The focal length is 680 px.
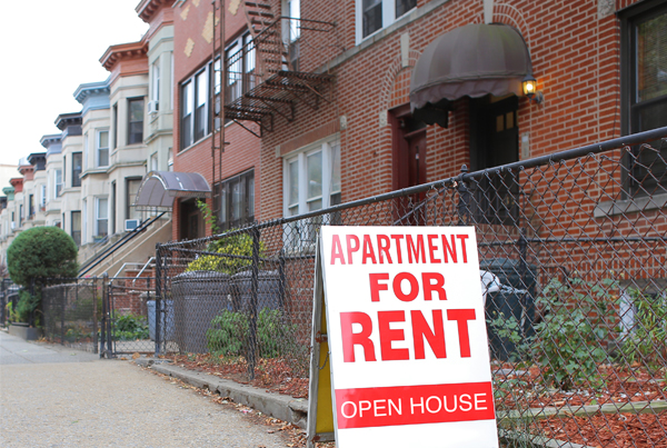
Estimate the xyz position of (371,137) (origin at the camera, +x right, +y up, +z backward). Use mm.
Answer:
(659, 1489, -11711)

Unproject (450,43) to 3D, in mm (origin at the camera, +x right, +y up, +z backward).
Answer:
(1520, 2334, -8836)

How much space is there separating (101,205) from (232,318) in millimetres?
28866

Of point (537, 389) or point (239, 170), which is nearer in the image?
point (537, 389)

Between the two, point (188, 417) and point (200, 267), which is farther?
point (200, 267)

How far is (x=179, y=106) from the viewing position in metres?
20.7

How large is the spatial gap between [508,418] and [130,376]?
5671mm

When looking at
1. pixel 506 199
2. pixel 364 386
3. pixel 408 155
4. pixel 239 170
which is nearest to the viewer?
pixel 364 386

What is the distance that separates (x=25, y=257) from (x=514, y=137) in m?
11.0

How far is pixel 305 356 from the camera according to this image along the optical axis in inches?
252

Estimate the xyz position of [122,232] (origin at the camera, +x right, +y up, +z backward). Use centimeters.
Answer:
(-873, -37, -2827)

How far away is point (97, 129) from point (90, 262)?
36.4 feet

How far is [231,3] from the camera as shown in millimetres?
16875

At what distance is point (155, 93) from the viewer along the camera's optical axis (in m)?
25.8

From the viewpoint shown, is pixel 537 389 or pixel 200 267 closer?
pixel 537 389

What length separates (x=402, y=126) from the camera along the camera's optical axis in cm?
1145

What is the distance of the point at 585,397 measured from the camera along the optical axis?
4816 millimetres

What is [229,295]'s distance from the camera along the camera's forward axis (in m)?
7.78

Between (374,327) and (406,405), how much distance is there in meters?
0.39

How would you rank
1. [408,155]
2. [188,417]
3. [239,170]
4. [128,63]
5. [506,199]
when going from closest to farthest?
[188,417], [506,199], [408,155], [239,170], [128,63]

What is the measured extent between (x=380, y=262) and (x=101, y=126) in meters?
33.6

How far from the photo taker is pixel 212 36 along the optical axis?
16.8 metres

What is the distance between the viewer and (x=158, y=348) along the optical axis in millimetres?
9539
